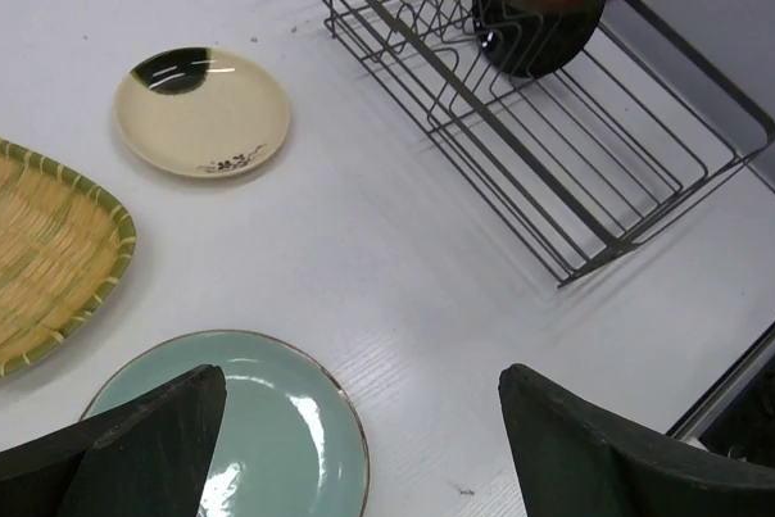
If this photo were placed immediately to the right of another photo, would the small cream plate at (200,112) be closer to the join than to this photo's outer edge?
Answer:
yes
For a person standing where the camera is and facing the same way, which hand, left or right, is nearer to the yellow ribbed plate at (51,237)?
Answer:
left
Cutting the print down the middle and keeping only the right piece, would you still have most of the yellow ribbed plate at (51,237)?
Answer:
no
